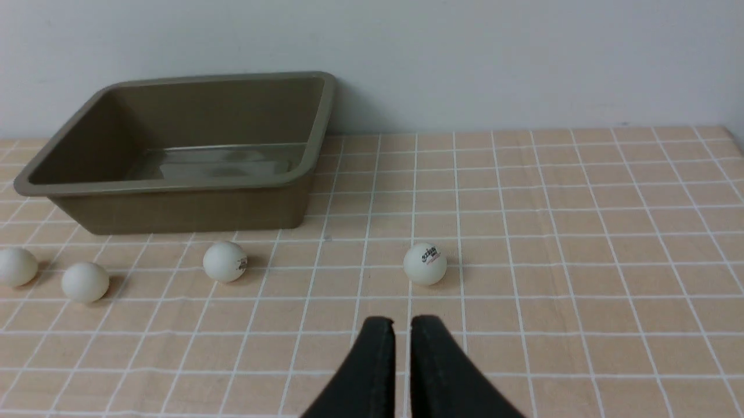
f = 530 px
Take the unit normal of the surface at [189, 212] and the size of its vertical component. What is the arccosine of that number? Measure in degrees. 74 deg
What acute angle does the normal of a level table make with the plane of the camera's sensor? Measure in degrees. 40 deg
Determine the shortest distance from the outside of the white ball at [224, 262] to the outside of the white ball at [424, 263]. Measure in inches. 6.0 inches
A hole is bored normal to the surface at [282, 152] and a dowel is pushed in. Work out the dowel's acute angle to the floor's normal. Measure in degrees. 0 deg
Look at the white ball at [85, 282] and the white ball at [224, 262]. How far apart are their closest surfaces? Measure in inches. 3.8 inches
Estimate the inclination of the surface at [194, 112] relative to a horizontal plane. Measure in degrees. 85 deg
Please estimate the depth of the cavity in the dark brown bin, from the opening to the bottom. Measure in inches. 3.5 inches
